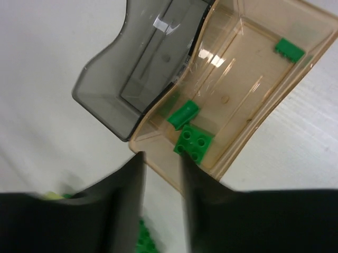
forward TCP travel left to the tan bin at pixel column 237, row 69	3.7 inches
the smoky grey bin at pixel column 148, row 63 axial distance ahead of gripper	5.1 inches
the tan bin at pixel column 237, row 69 offset left or right of the fingertips	right 2.9 inches
the smoky grey bin at pixel column 148, row 63 left-right offset from the jaws	left 0.7 inches
